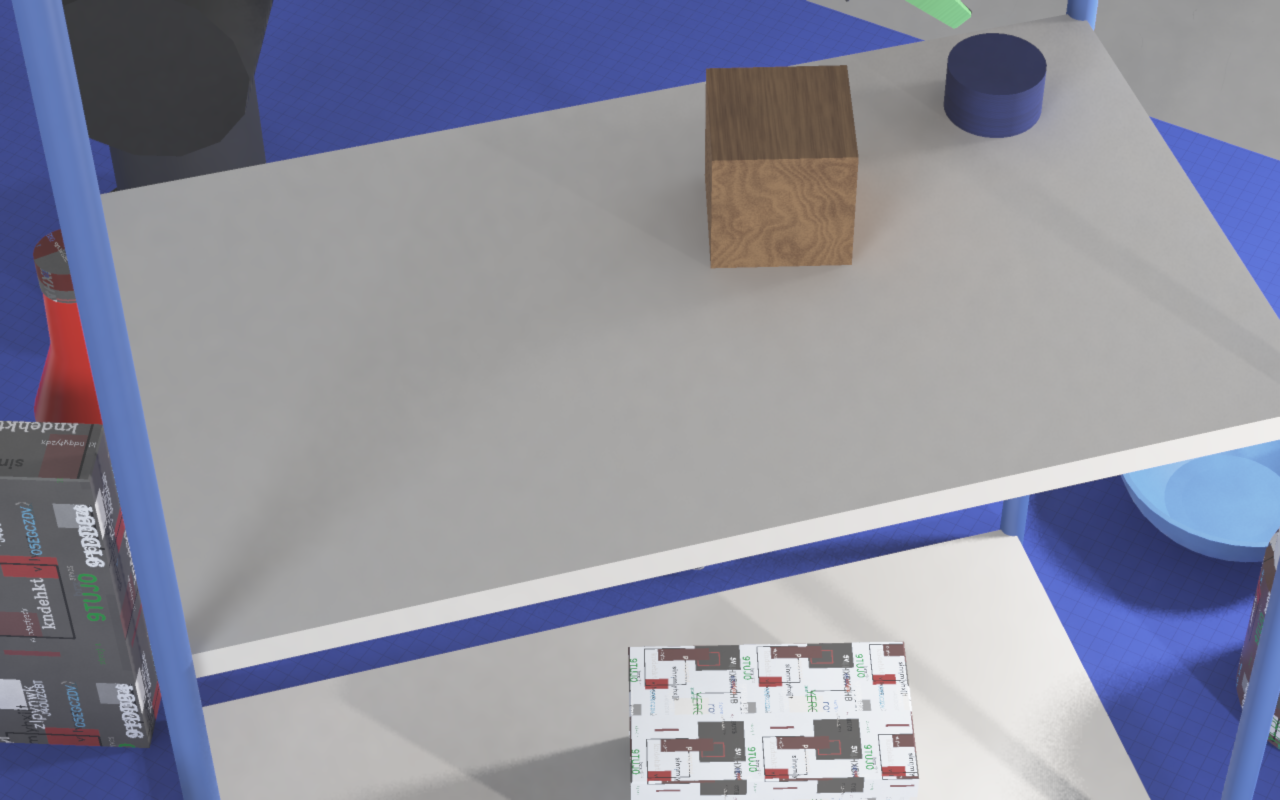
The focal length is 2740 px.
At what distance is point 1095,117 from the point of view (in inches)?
42.47

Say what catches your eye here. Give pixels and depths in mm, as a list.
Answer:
- box [771,722]: 1189 mm
- cylinder [994,85]: 1059 mm

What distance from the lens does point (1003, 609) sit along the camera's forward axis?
131.7 centimetres

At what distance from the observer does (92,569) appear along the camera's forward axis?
1.187 meters

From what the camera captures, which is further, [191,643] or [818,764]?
[818,764]

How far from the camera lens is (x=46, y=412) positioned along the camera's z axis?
1225 millimetres

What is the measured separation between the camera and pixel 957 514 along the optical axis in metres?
1.377

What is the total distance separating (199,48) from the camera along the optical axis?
1.312m

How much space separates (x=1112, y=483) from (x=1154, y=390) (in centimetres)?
42.4

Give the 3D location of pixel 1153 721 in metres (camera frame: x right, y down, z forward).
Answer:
(0.241, 0.151, 1.285)

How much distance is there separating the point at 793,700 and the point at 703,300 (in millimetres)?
257

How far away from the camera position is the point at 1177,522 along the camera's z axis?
1.317 meters

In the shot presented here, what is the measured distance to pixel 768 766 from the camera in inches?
46.14

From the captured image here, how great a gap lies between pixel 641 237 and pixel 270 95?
2.073 feet

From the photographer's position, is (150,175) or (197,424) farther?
(150,175)

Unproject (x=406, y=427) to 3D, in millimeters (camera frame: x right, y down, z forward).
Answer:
(-82, 10, 964)

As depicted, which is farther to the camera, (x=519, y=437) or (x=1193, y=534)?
(x=1193, y=534)

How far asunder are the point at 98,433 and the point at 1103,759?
0.477 meters
